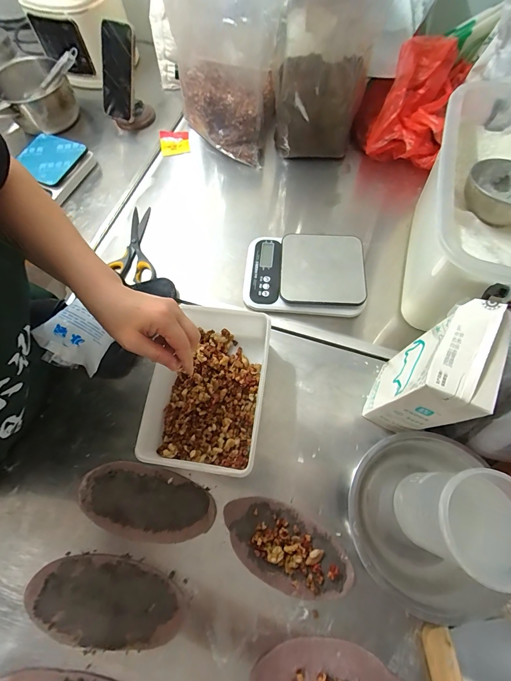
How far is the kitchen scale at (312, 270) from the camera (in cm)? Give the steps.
Opposite edges: (244, 273), (366, 282)
True size ≈ 21.0 cm
Size in pixels = √((366 - 244)² + (282 - 273)²) = 122 px
Focal length ≈ 310 px
Depth = focal length × true size / size in pixels = 310 × 21.0 / 122 = 53.4 cm
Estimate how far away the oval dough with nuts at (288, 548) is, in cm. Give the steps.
Opposite edges: (225, 506), (346, 592)
True size ≈ 18.8 cm
Size in pixels = √((346 - 225)² + (592 - 506)²) = 148 px
Depth = focal length × true size / size in pixels = 310 × 18.8 / 148 = 39.4 cm
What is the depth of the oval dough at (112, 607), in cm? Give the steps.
Opposite edges: (24, 601), (182, 601)
True size ≈ 19.4 cm
Size in pixels = 182 - 24 = 158 px
Depth = focal length × true size / size in pixels = 310 × 19.4 / 158 = 38.1 cm
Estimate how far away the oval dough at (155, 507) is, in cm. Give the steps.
Opposite edges: (79, 490), (215, 517)
True size ≈ 18.9 cm
Size in pixels = √((215 - 79)² + (517 - 490)²) = 139 px
Depth = focal length × true size / size in pixels = 310 × 18.9 / 139 = 42.2 cm
